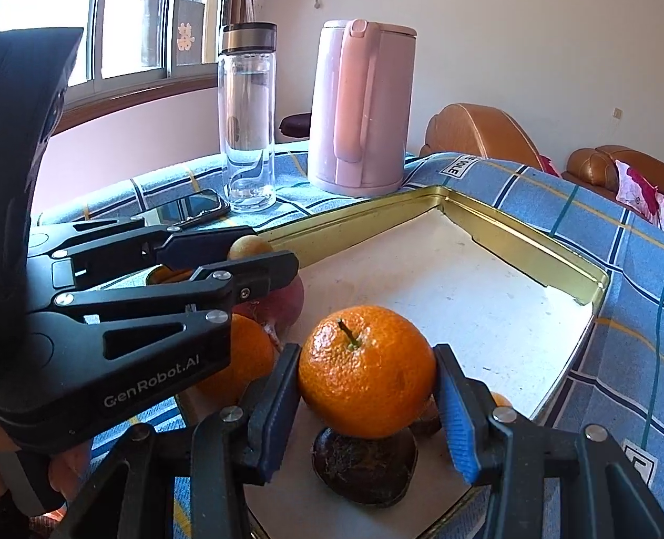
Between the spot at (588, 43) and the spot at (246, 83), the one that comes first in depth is the spot at (246, 83).
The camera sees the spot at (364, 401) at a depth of 0.09 m.
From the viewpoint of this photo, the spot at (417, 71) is 1.99 m away.
